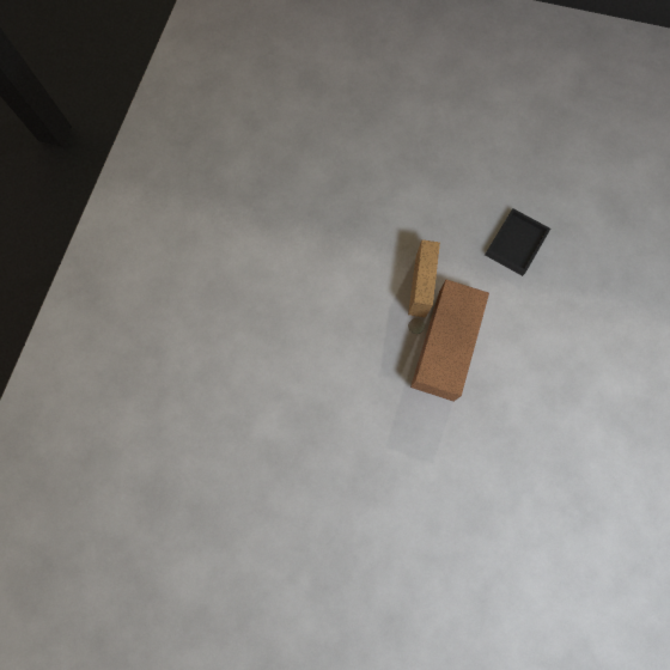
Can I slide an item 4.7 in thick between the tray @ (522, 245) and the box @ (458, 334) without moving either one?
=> Nope
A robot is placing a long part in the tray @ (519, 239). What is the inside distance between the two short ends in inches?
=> 2.8
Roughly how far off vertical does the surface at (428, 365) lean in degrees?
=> 89
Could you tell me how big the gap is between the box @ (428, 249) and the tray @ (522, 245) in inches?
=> 2.8
